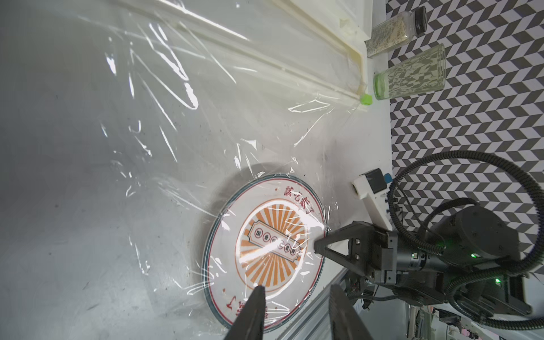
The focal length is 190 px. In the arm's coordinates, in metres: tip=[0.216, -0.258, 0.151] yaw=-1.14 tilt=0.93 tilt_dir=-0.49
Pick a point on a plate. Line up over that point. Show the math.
Plate: at (269, 224)
Going straight down, the gripper lands at: (180, 234)
Gap right in the picture: about 0.106 m
Gap up in the picture: about -0.006 m (measured parallel to the ground, though from here the point appears above the landing spot)
Picture right, in the arm's axes = (cos(yaw), sin(yaw)) = (cos(-1.14), sin(-1.14)) = (0.418, -0.909)
Picture up, in the arm's axes = (-sin(yaw), cos(yaw)) = (0.909, 0.418)
Move = gap right * picture right + gap up * picture up = 0.106 * (0.418, -0.909) + (-0.006) * (0.909, 0.418) = (0.039, -0.099) m
Goal = tip + move = (0.216, -0.258) + (0.039, -0.099) = (0.255, -0.357) m
Distance to move = sqrt(0.039^2 + (-0.099)^2) = 0.106 m
Lined up before the move (within 0.02 m)? 0.106 >= 0.02, so no
